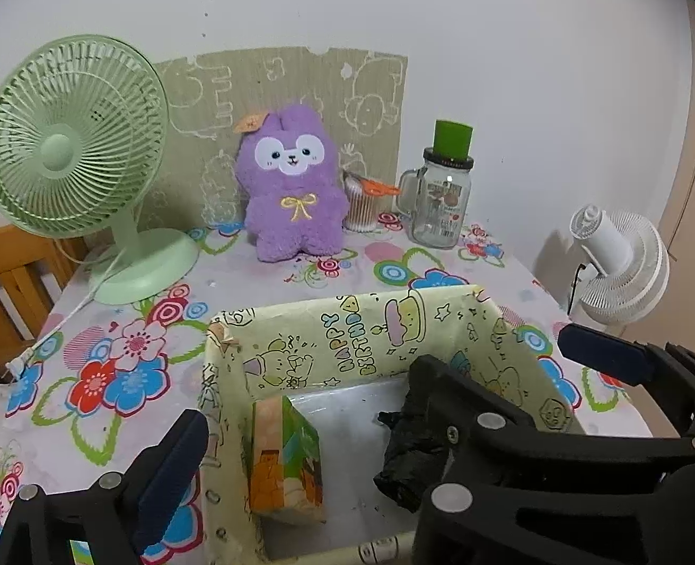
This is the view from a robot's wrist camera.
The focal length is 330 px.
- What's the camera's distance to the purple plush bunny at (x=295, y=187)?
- It's roughly 39.0 centimeters from the lens.
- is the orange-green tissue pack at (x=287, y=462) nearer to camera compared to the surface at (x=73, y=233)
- Yes.
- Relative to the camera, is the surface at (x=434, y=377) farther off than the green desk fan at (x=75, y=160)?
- No.
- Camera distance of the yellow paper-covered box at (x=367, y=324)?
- The camera is 21.9 centimeters from the yellow paper-covered box at (x=367, y=324).
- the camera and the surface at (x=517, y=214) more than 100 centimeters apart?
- No.
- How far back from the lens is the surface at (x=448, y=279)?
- About 41.1 centimeters from the camera.
